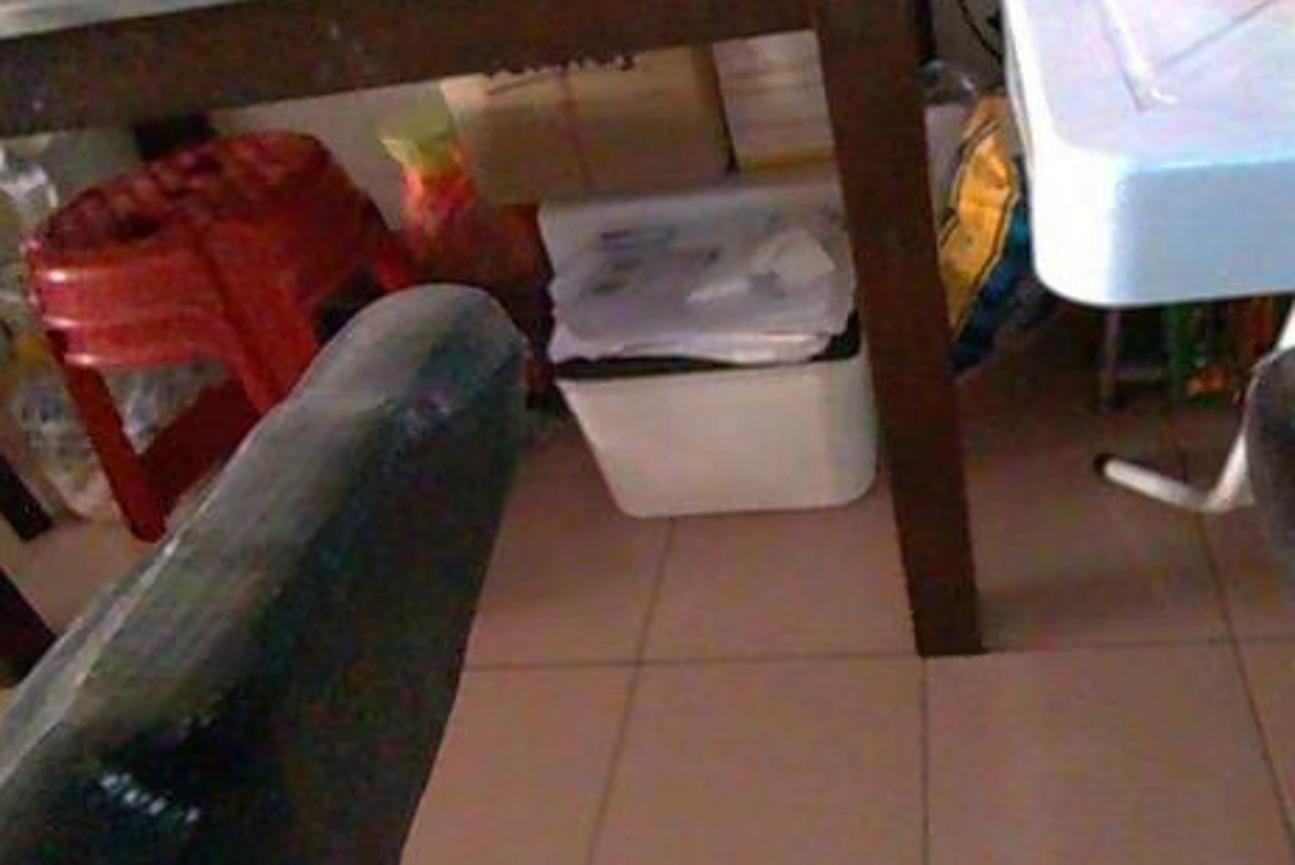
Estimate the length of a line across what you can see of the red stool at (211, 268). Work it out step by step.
True size: about 33.2 cm
Edges: (75, 407), (325, 154)
Size in the image = sqrt((325 - 75)^2 + (407 - 154)^2) = 356 px
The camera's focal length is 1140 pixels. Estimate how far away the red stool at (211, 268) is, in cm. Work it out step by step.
Distance from the camera = focal length * true size / size in the image = 1140 * 33.2 / 356 = 106.3 cm
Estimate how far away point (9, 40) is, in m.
0.73
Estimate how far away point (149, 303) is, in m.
0.99
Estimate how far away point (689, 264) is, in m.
1.19
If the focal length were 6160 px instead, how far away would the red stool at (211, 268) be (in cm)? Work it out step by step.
Distance from the camera = focal length * true size / size in the image = 6160 * 33.2 / 356 = 574.5 cm
